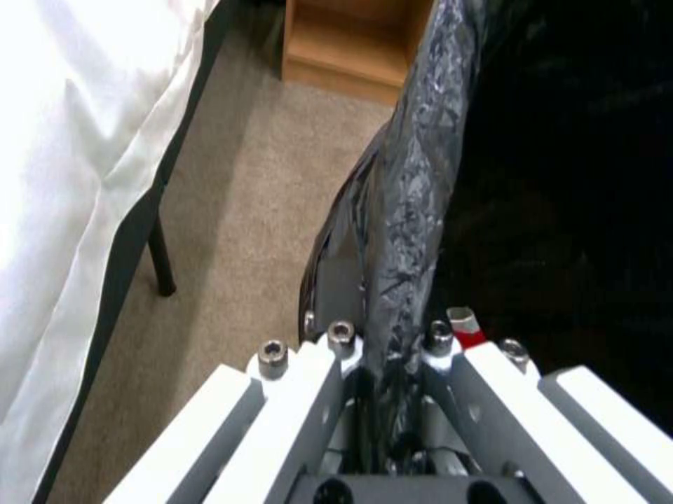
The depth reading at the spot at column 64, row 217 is 156 mm.
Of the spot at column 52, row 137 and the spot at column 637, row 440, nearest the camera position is the spot at column 637, row 440.
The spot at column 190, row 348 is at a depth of 561 mm.
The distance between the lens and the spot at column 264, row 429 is 68 mm.
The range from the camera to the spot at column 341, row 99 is 1023 mm.
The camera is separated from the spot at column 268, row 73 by 1002 mm.
